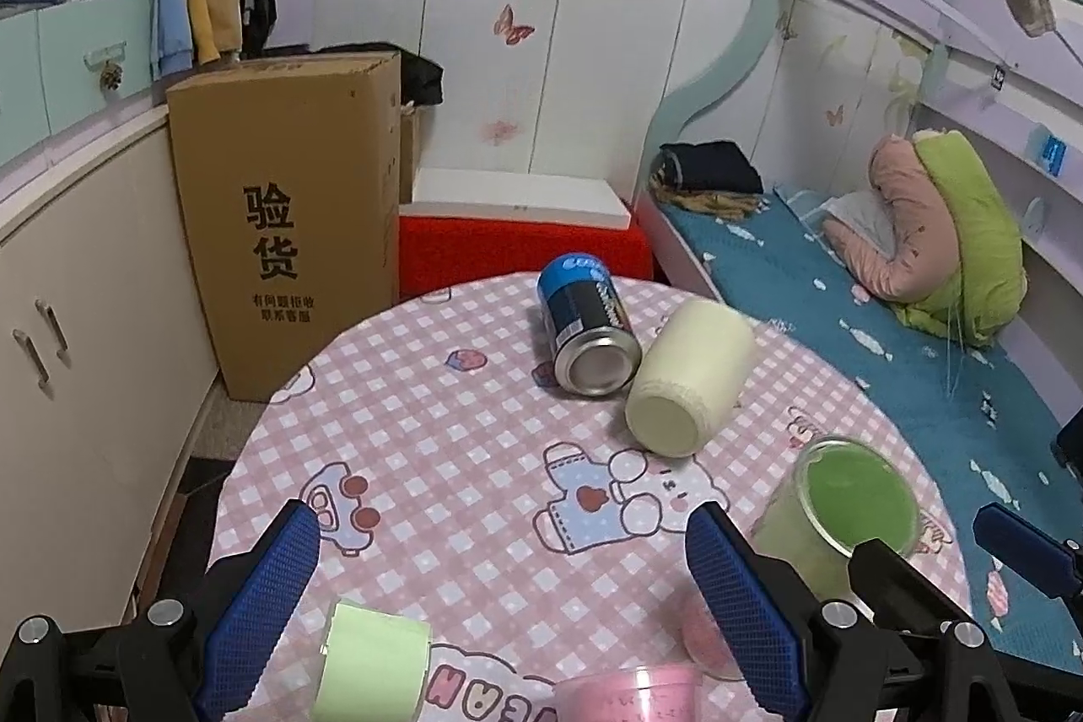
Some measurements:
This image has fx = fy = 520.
To move the green paper roll at (373, 677) farther from the frame's centre, would a left or right pan of the camera help? Right.
If a box is put right beside the pale green cup at (841, 494) on its left-hand side in the picture, is it horizontally closer to the blue can at (597, 353) than the pale green cup at (841, 494) is? Yes.
If the left half of the photo were blacked out, could you still see the pale green cup at (841, 494)? Yes.
In a coordinate system for this image where y increases upward, would the green paper roll at (373, 677) get a higher y value than the blue can at (597, 353)? No.
For an observer opposite the camera and looking at it, does the green paper roll at (373, 677) appear to the left of the blue can at (597, 353)? No.
